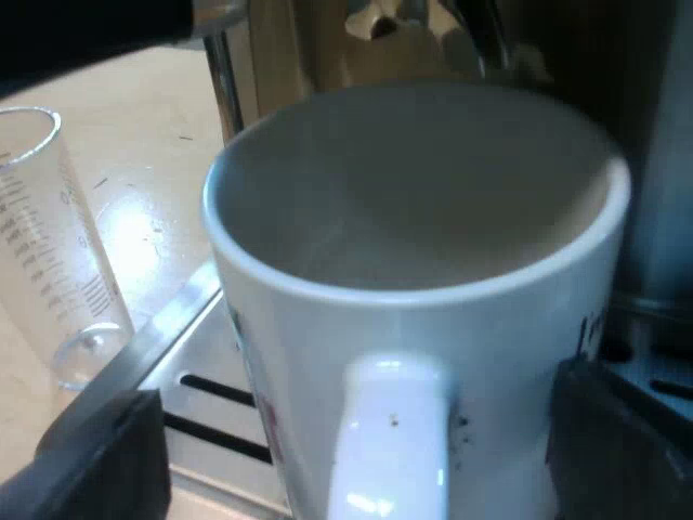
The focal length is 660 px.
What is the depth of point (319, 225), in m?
0.17
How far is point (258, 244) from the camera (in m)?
0.15
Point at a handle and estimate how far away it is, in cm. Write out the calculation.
Pixel: (391, 455)
Edges: (338, 435), (446, 441)
Size in pixels = √((446 - 338)² + (441 - 435)²) = 108 px
Real size ≈ 1.6 cm
Depth = focal length × real size / size in pixels = 660 × 1.6 / 108 = 9.8 cm
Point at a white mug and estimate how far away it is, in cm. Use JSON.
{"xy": [415, 235], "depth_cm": 17.2}
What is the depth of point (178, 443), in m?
0.20
